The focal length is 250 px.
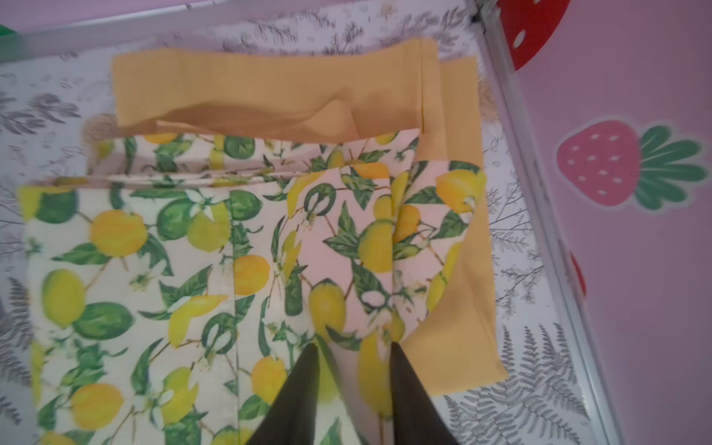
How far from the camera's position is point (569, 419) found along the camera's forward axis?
192 millimetres

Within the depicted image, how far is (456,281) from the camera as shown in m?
0.17

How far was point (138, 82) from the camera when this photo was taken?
163 millimetres

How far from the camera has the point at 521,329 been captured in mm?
193

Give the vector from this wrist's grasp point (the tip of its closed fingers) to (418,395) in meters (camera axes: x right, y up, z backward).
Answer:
(0.019, 0.005, 0.027)

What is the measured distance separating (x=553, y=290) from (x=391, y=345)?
183 mm

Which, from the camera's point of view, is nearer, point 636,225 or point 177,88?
point 177,88

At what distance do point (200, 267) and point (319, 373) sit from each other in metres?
0.09

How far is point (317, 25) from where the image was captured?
0.20 metres

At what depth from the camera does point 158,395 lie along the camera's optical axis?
0.12 meters

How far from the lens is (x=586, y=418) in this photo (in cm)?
19.4

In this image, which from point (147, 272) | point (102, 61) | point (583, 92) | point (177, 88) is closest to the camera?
point (147, 272)

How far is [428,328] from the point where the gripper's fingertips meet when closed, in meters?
0.08

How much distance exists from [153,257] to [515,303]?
0.24 meters

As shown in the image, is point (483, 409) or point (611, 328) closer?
point (483, 409)

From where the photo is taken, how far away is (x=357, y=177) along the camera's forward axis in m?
0.12

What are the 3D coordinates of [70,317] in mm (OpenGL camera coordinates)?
(-134, -45, -119)

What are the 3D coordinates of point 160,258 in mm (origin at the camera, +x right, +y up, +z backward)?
(-98, -20, -129)

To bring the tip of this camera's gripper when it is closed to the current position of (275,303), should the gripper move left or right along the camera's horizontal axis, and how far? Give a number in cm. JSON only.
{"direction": "left", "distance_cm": 4.1}

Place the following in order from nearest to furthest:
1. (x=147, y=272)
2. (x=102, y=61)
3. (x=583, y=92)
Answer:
(x=147, y=272), (x=102, y=61), (x=583, y=92)

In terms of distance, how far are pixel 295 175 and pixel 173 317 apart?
0.309 ft

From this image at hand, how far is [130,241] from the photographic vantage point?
12.5cm

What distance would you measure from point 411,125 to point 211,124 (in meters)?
0.14

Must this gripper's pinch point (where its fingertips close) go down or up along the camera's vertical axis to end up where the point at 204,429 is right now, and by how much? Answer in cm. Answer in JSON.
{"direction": "down", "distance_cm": 5.0}

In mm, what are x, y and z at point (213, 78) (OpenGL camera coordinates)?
(-92, 86, -166)

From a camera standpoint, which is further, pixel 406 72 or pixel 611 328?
pixel 611 328

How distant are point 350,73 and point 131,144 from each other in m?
0.14
